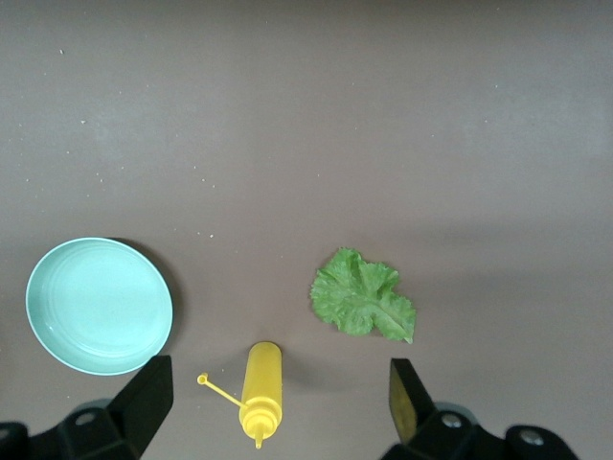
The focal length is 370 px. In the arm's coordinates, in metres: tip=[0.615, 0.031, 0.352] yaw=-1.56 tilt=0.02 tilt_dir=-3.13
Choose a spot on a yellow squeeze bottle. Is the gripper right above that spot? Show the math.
Yellow squeeze bottle: at (261, 412)
Where the gripper would land: (298, 239)
Error right in the image ≈ -0.041 m
Error up in the image ≈ -0.167 m
Image right, in the arm's axes = (cos(yaw), sin(yaw)) = (cos(-1.56), sin(-1.56)) = (0.011, -1.000)
Image up, in the arm's axes = (-sin(yaw), cos(yaw)) = (1.000, 0.011)
Move = error right · image right + error up · image up = -0.041 · (0.011, -1.000) + (-0.167) · (1.000, 0.011) = (-0.167, 0.039) m
Goal = tip + move = (0.615, 0.031) + (-0.167, 0.039) = (0.448, 0.070) m
Length of the move = √((-0.167)² + 0.039²) = 0.171 m
Lined up (within 0.02 m)? 0.171 ≥ 0.02, so no
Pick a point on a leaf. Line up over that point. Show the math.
Leaf: at (354, 297)
Where the gripper would land: (298, 239)
Error right in the image ≈ 0.077 m
Error up in the image ≈ -0.083 m
Image right, in the arm's axes = (cos(yaw), sin(yaw)) = (cos(-1.56), sin(-1.56)) = (0.011, -1.000)
Image up, in the arm's axes = (-sin(yaw), cos(yaw)) = (1.000, 0.011)
Move = error right · image right + error up · image up = 0.077 · (0.011, -1.000) + (-0.083) · (1.000, 0.011) = (-0.082, -0.078) m
Goal = tip + move = (0.615, 0.031) + (-0.082, -0.078) = (0.533, -0.047) m
Length of the move = √((-0.082)² + (-0.078)²) = 0.113 m
Already lined up (within 0.02 m)? 0.113 ≥ 0.02, so no
